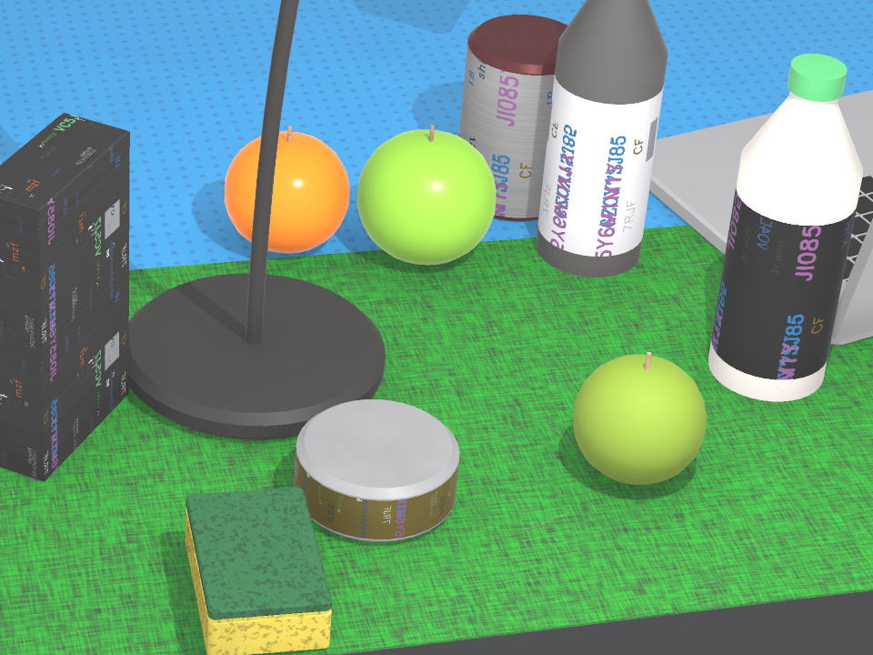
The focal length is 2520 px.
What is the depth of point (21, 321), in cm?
126.5
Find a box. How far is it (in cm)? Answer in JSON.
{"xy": [63, 290], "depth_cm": 127.2}
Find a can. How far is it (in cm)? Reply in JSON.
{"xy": [376, 469], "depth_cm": 128.8}
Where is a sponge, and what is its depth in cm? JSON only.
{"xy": [257, 572], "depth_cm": 122.0}
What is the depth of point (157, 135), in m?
1.627
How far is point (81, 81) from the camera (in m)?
1.679
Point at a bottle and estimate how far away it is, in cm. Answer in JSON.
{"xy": [787, 241], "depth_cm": 136.7}
